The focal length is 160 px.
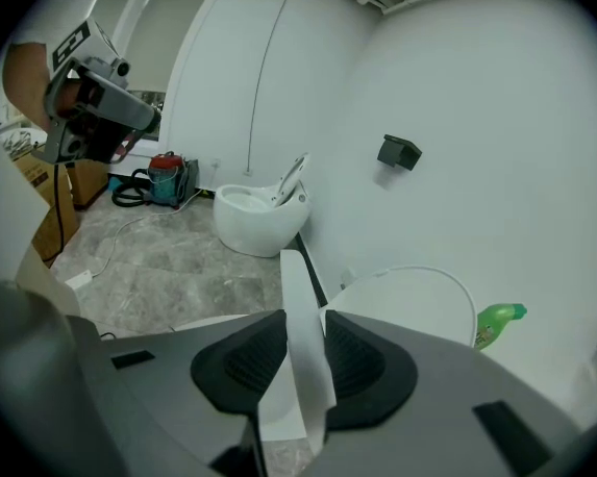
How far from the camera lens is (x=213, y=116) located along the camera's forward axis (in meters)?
1.152

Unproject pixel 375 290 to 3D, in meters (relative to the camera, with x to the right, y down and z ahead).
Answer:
(0.199, 0.135, 0.372)

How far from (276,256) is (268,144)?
43.49 inches

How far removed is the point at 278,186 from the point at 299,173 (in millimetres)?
353

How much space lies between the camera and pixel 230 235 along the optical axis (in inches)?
42.41

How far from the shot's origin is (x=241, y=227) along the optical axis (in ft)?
3.322

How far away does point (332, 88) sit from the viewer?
1143mm

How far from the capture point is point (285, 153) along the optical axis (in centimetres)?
149.3

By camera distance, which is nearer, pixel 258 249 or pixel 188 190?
pixel 258 249

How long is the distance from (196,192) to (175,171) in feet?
1.403

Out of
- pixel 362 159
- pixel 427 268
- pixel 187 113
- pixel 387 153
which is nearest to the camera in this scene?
pixel 427 268

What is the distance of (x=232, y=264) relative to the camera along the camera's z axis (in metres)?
1.097

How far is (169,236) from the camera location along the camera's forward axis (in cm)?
101.9

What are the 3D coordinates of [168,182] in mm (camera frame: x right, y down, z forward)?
(-1164, -484, 1130)

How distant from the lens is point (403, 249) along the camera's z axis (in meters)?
0.614

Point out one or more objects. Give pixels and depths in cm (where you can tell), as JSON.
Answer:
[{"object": "seat", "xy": [298, 319]}, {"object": "black fixture", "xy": [398, 152], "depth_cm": 56.1}]

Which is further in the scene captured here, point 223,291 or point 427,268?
point 223,291

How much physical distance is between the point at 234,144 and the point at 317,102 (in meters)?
0.908
